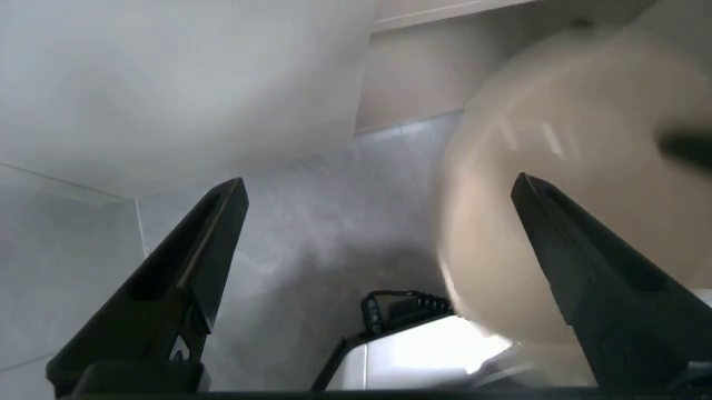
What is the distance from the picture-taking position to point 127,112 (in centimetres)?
33.1

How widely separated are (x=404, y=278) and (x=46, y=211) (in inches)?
21.14

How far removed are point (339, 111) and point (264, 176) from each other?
0.855 feet

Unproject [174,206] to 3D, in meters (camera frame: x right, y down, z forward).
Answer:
(-0.320, 0.003, 0.640)

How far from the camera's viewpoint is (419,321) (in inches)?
17.80

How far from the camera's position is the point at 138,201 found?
634 mm

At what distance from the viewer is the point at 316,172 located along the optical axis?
68.5 centimetres

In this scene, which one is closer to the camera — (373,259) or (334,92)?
(334,92)

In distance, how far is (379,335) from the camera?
448mm

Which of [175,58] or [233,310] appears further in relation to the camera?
[233,310]

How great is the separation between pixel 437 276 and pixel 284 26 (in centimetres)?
52.7

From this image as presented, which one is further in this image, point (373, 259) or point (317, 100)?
point (373, 259)

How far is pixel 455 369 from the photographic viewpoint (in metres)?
0.45

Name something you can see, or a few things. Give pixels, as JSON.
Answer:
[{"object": "bowl", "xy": [579, 167]}]

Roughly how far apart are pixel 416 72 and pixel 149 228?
549 mm

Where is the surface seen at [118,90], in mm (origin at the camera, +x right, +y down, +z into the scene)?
(-193, -93, 295)

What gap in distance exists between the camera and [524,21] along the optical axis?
667mm

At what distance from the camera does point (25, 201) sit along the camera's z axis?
16.34 inches
